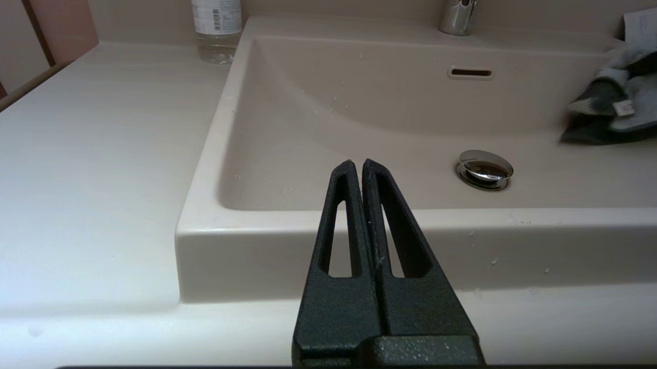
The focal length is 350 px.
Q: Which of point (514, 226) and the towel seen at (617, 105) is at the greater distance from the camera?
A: The towel seen at (617, 105)
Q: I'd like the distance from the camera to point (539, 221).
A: 199 millimeters
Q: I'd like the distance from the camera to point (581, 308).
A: 220 millimeters
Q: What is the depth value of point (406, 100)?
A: 497 millimeters
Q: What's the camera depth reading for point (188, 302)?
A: 202 millimeters
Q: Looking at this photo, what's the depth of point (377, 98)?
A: 490 millimeters
